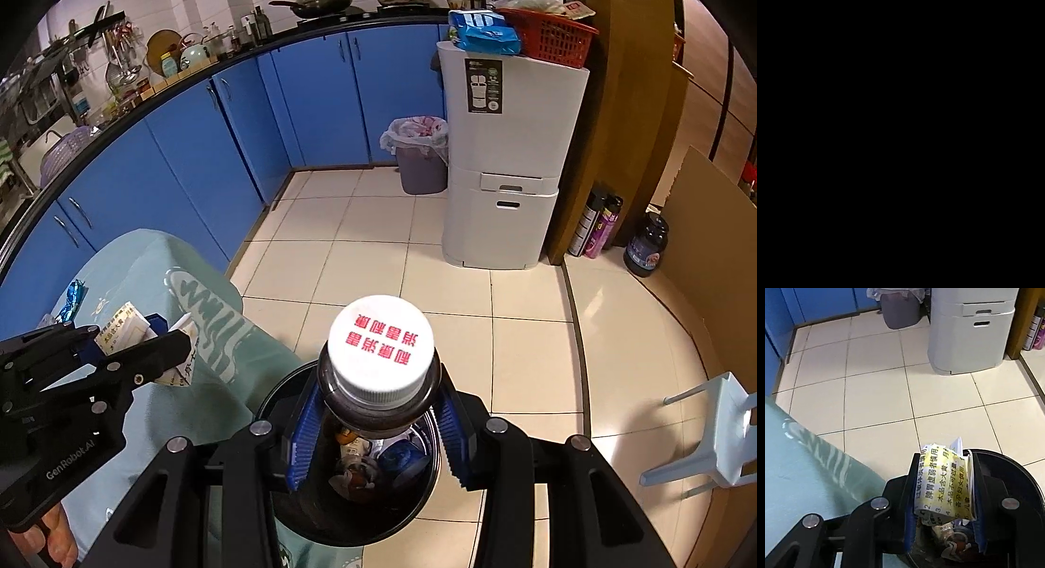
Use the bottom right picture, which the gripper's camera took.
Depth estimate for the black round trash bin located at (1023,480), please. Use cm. It's about 31.1 centimeters away.
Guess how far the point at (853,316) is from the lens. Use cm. Roughly 135.6 centimeters from the viewpoint.
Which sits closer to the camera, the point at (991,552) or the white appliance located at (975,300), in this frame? The point at (991,552) is in front.
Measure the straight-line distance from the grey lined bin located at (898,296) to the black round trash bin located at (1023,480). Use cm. 107.4 centimeters
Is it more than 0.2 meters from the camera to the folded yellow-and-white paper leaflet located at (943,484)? Nope
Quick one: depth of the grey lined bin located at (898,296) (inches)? The depth is 40.7 inches.
